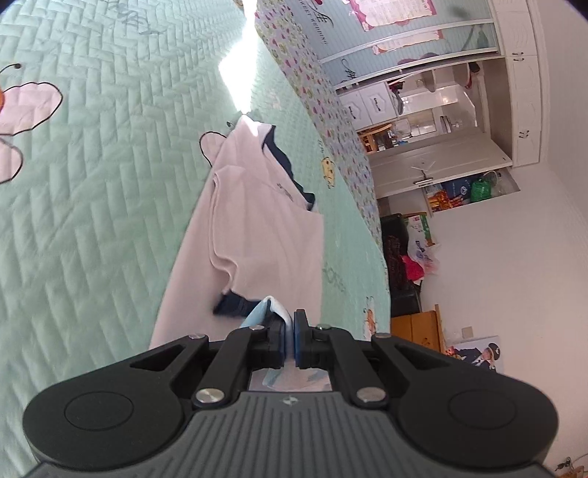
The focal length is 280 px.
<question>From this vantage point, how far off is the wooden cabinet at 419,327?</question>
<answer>About 1.288 metres</answer>
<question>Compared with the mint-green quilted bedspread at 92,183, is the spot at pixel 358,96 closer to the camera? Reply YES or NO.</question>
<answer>NO</answer>
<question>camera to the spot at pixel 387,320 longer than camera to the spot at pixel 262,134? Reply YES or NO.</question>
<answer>YES</answer>
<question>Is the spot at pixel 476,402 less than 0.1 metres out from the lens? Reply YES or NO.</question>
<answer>YES</answer>
